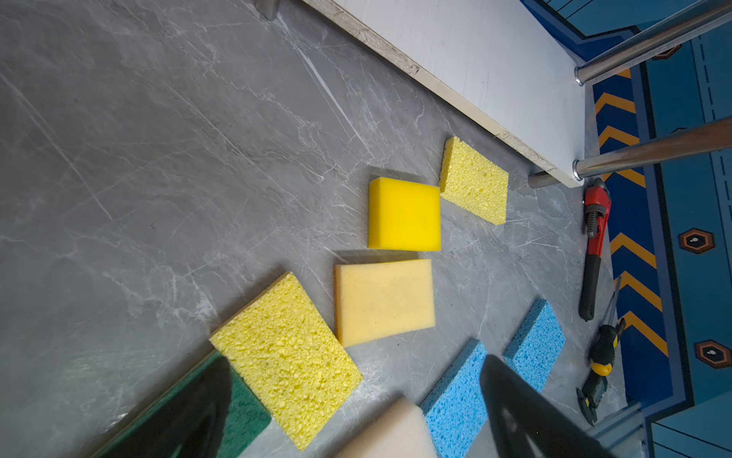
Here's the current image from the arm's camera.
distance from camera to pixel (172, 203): 20 centimeters
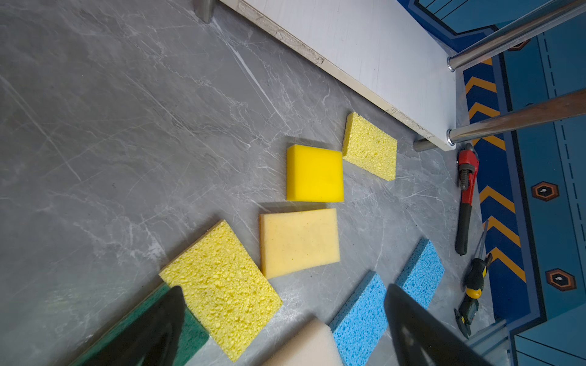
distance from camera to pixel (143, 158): 21 centimeters
